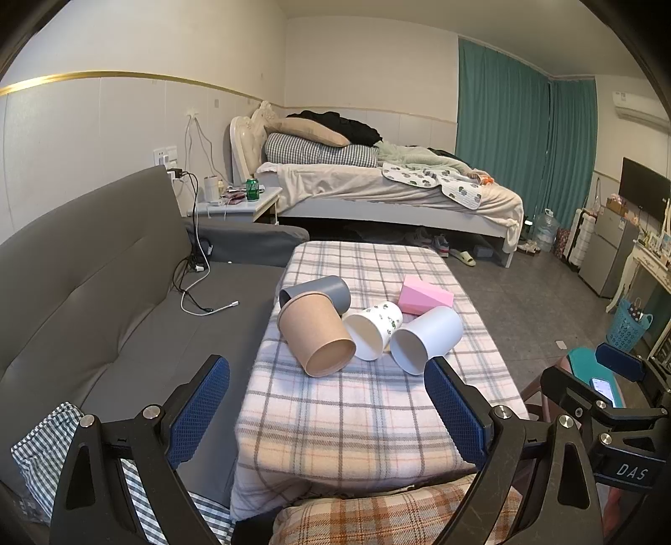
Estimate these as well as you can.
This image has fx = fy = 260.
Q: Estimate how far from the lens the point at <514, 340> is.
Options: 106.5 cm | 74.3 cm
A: 106.5 cm
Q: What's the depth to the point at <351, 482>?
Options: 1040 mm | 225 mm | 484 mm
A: 225 mm
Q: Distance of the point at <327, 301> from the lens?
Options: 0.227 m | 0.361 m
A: 0.361 m
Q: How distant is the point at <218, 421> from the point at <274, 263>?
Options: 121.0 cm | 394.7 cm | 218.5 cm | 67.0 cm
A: 67.0 cm
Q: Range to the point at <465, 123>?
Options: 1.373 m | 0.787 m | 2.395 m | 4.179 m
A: 2.395 m
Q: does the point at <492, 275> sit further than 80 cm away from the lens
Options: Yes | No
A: Yes
